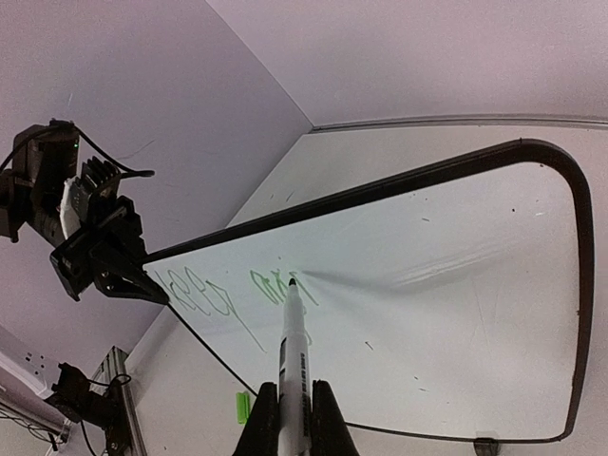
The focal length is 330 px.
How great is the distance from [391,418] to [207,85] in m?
0.716

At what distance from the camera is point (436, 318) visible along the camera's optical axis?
0.127 metres

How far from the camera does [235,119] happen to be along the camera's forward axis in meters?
0.730

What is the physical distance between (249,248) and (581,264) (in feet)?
0.468

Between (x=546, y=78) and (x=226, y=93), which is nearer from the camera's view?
(x=546, y=78)

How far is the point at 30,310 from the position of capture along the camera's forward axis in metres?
0.542

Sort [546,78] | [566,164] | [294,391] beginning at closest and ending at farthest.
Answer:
[566,164], [294,391], [546,78]

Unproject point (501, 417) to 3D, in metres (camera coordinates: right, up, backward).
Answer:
(0.122, -0.114, -0.147)

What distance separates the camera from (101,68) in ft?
1.789

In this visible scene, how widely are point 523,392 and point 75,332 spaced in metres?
0.803

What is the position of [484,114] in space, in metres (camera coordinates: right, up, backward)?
(0.297, 0.181, -0.441)

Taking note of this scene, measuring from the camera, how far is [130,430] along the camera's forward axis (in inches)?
17.60

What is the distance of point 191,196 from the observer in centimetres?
71.0

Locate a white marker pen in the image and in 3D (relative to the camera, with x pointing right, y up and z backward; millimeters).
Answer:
(290,347), at (-2, -41, -109)

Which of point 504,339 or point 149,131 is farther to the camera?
point 149,131

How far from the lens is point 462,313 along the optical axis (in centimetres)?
11.9

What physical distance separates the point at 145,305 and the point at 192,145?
1.249 ft

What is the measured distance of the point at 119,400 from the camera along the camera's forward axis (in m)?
0.520
